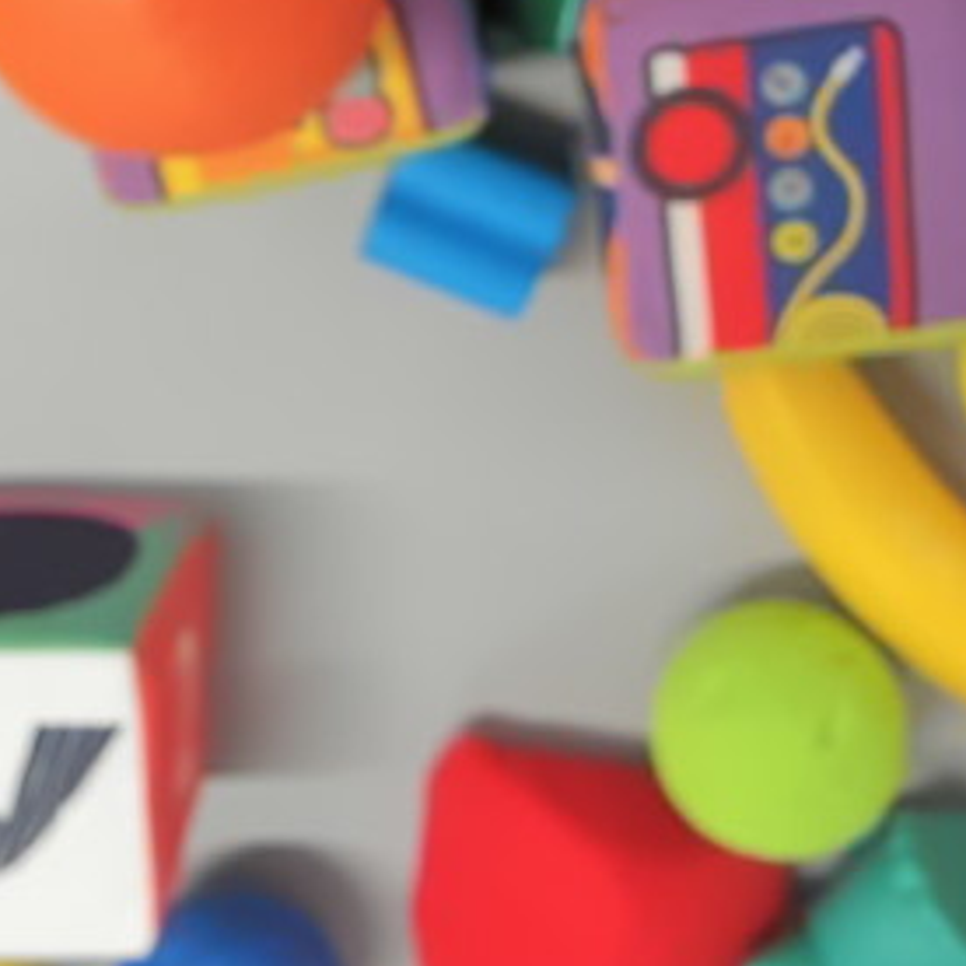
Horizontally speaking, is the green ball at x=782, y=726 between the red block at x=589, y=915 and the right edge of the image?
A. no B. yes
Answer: B.
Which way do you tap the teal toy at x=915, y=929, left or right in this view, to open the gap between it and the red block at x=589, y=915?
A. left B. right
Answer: B.
